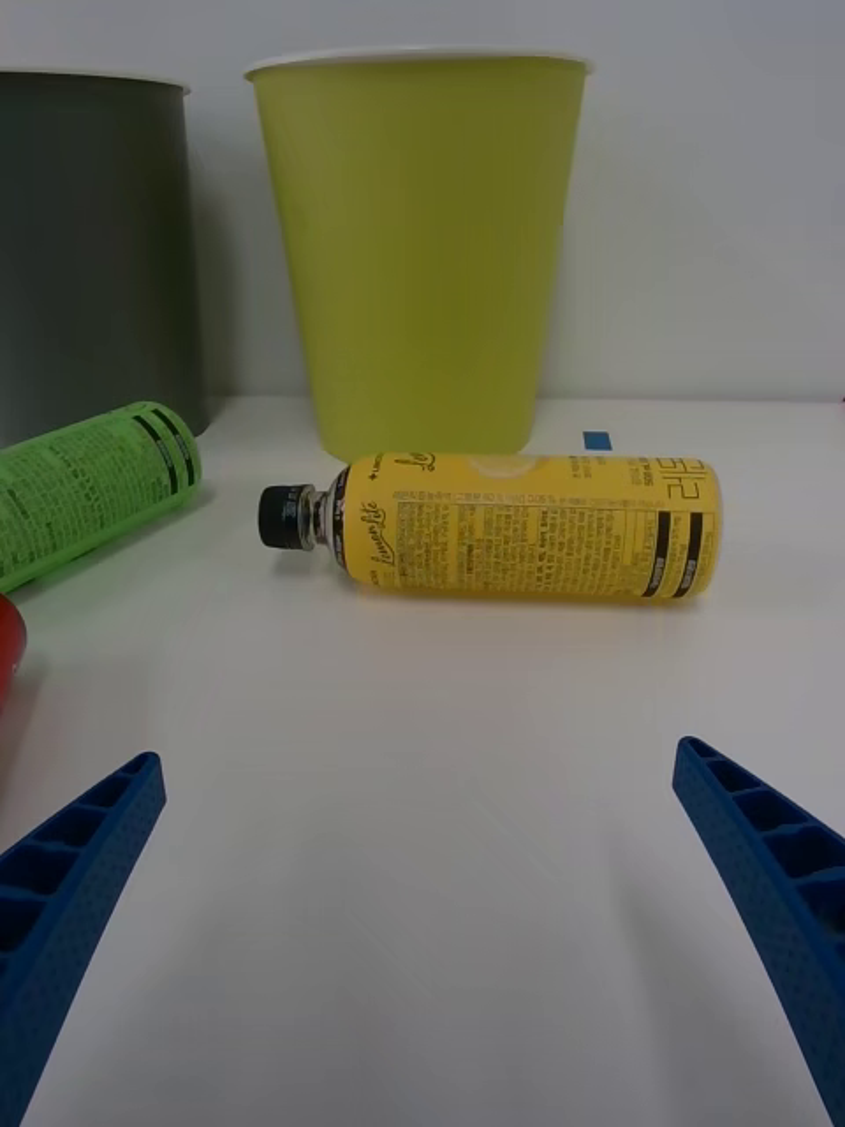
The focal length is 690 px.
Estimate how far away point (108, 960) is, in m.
0.184
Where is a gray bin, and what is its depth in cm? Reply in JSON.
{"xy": [88, 247], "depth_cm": 41.8}
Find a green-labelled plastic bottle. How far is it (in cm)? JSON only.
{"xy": [85, 479], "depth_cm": 34.6}
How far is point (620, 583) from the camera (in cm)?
30.4
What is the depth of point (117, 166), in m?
0.409
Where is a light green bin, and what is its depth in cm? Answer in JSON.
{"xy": [418, 247], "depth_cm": 38.4}
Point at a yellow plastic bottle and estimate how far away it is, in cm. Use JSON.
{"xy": [520, 523], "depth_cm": 29.5}
